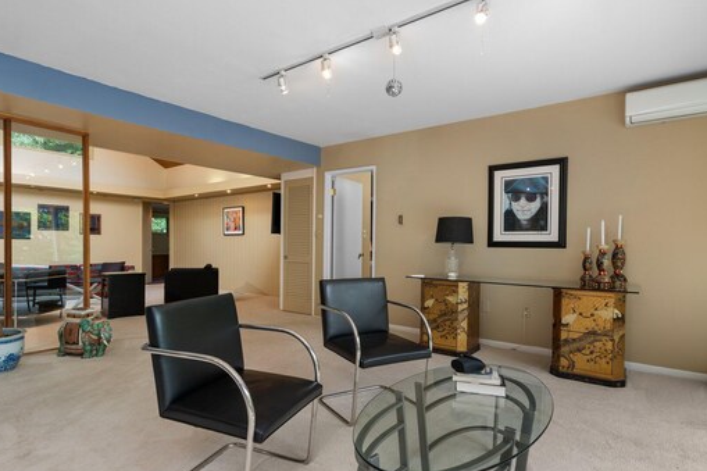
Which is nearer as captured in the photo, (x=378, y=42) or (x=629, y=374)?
(x=378, y=42)

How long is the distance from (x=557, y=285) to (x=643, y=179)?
47.2 inches

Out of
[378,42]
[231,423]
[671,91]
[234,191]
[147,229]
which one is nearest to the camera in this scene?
[231,423]

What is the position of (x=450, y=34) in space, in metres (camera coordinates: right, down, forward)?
(0.65, -1.36, 2.66)

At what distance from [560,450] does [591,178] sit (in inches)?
104

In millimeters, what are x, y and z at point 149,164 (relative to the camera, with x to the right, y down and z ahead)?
(-4966, -1702, 9054)

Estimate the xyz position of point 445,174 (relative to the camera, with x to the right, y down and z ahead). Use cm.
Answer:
(108, -72, 461)

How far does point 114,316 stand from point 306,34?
502 centimetres

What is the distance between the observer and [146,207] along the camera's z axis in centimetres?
995

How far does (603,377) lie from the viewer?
3.13 metres

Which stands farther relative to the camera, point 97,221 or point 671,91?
point 97,221

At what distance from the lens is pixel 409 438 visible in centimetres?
143

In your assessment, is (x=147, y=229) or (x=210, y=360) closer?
(x=210, y=360)

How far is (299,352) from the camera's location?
3886mm

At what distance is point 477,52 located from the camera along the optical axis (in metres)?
2.91

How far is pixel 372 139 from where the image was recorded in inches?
206

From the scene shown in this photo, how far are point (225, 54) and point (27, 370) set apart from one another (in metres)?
3.17

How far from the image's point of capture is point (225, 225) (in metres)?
9.07

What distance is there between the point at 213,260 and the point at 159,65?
6.85 metres

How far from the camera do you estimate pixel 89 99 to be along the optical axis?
332 centimetres

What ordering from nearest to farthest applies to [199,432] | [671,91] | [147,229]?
[199,432] < [671,91] < [147,229]

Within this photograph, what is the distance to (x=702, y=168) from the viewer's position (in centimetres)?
333

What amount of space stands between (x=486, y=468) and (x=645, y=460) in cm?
144
